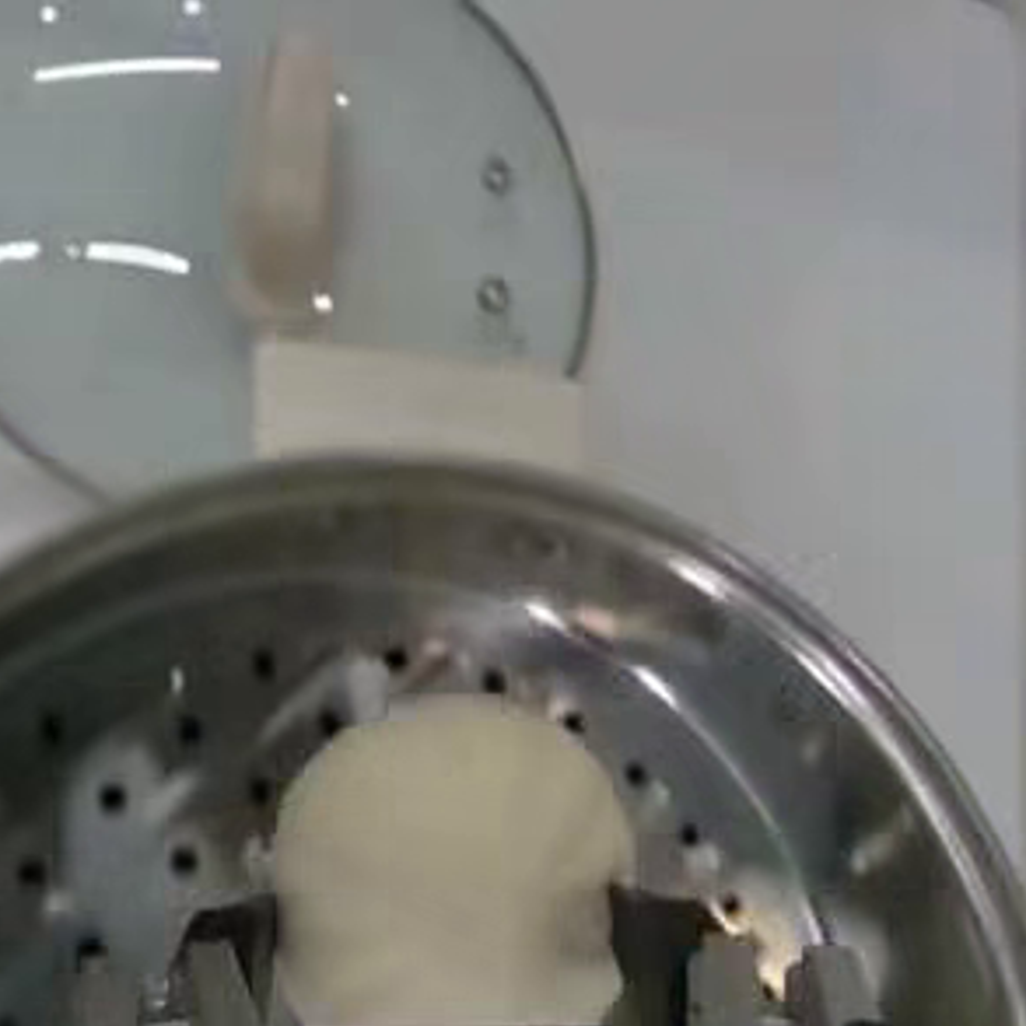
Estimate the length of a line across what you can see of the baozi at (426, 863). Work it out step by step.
True size ≈ 7.6 cm
Opposite edges: (271, 863), (635, 863)
Size in the image = 635 − 271 = 364 px
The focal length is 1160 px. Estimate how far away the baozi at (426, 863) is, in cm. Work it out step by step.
Distance from the camera = focal length × true size / size in the image = 1160 × 7.6 / 364 = 24.2 cm
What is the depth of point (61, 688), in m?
0.276
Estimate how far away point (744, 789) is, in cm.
29.3
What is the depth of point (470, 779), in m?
0.240
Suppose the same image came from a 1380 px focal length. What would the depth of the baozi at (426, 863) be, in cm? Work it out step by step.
Distance from the camera = focal length × true size / size in the image = 1380 × 7.6 / 364 = 28.8 cm
